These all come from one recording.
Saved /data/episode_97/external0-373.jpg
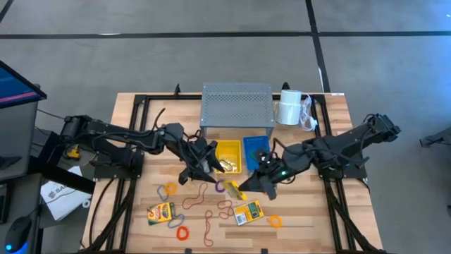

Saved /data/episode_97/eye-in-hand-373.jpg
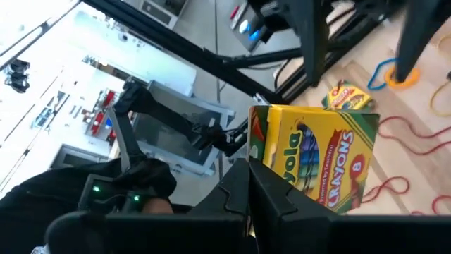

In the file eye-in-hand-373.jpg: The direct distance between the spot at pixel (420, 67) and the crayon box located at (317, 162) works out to 428 mm.
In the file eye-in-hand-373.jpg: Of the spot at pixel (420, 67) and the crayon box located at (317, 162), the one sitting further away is the spot at pixel (420, 67).
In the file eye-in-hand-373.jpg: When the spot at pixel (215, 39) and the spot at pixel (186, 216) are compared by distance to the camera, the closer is the spot at pixel (186, 216).
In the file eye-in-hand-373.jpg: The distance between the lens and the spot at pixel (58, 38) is 3578 mm.
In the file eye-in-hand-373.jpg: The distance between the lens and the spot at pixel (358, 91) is 484 mm.
